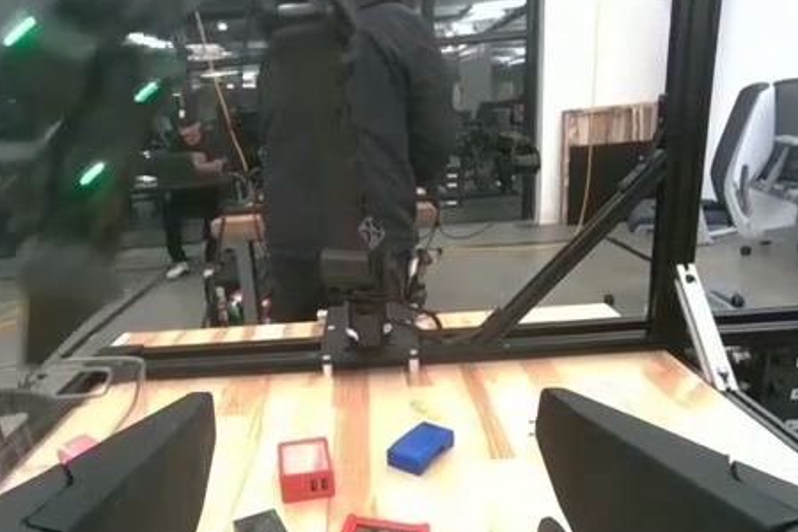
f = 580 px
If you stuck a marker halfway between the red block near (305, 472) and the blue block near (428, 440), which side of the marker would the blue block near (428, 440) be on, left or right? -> Right
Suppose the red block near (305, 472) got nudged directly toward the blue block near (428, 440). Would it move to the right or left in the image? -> Right
